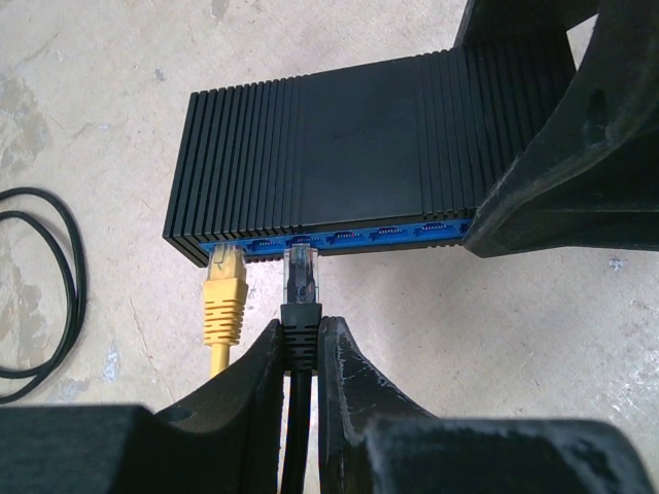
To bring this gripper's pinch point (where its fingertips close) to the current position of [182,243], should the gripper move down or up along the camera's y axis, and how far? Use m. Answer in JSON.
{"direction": "up", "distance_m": 0.027}

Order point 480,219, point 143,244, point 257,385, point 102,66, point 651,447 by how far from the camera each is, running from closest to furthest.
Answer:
point 257,385 < point 480,219 < point 651,447 < point 143,244 < point 102,66

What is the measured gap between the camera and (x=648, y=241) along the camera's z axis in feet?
0.349

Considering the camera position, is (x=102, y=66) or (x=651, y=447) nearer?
(x=651, y=447)

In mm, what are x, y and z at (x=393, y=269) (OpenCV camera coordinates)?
(34, 12, 236)

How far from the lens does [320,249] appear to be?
0.154 meters

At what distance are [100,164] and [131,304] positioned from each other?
99 millimetres

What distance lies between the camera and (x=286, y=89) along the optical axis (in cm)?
16.7

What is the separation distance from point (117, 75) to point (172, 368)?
20.2 centimetres

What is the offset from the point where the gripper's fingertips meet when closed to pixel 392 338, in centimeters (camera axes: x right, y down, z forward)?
(4.0, 2.3, 8.5)

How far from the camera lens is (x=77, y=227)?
0.301m

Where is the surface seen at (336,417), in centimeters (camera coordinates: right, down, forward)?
(0.1, 2.9, 7.6)

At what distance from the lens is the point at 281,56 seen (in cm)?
26.9

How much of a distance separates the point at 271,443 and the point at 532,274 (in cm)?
17.0

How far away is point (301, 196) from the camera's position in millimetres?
147

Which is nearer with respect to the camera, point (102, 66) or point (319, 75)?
point (319, 75)

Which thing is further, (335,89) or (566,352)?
(566,352)

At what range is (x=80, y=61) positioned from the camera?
31.6cm

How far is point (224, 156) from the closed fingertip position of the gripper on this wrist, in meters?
0.068

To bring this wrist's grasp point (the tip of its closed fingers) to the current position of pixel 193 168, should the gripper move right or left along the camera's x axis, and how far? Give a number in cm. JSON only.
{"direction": "left", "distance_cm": 4.3}

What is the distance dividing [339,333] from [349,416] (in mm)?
57

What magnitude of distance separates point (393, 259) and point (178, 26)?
0.695 ft

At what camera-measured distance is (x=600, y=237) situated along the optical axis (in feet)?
0.372

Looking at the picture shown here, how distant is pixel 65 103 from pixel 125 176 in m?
0.080

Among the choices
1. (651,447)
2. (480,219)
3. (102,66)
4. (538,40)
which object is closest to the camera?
(480,219)

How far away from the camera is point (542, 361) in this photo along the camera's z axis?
0.211m

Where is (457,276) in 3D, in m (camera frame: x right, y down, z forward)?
(0.066, 0.015, 0.226)
